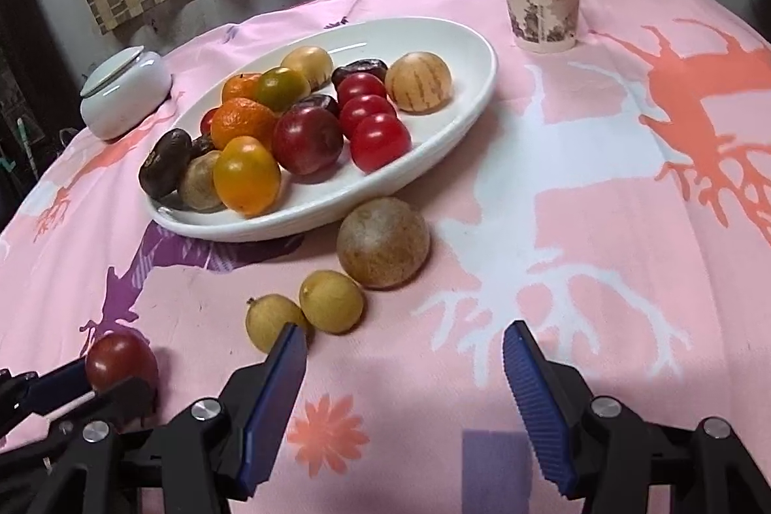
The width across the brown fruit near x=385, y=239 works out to 3.8 cm.
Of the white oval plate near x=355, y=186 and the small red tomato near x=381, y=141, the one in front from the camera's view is the white oval plate.
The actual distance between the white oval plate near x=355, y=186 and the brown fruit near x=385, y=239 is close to 2.6 cm.
